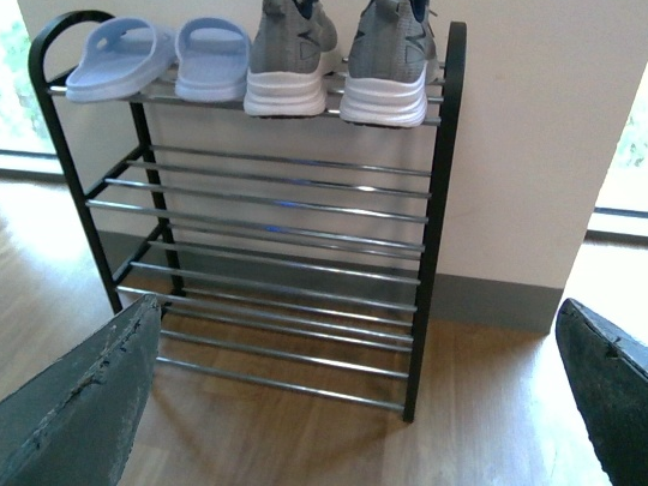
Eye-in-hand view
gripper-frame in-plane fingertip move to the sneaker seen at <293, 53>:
left by 36 millimetres, then down by 41 millimetres
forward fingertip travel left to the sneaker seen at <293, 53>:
420 millimetres
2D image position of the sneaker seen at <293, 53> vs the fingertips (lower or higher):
higher
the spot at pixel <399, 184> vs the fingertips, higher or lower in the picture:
higher
